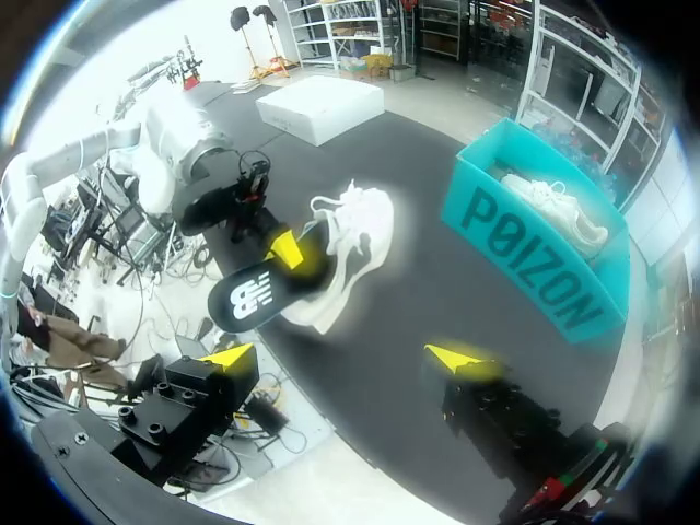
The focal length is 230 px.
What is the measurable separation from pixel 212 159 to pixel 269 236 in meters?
0.132

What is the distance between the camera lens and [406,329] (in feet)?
1.146

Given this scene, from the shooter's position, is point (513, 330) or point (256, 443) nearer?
point (513, 330)

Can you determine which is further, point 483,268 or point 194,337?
point 194,337

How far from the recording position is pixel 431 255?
40.1cm

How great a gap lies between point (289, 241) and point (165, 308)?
65.51 inches

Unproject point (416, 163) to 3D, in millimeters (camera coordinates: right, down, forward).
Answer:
(182, -253, 516)

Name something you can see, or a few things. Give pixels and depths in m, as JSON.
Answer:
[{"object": "sneaker", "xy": [352, 244], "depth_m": 0.339}]

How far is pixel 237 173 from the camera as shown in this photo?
24.0cm

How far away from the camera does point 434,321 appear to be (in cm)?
34.8

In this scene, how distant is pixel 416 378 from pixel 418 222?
0.290 m

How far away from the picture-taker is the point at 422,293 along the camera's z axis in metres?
0.372

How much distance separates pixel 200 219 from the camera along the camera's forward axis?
0.223 meters

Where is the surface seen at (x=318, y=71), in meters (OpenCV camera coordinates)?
(-0.433, -3.480, 3.059)

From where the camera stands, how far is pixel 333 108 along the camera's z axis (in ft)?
1.747

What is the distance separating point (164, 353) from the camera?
816 millimetres

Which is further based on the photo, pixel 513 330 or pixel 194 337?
pixel 194 337

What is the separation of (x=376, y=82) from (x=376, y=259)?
344.0 centimetres
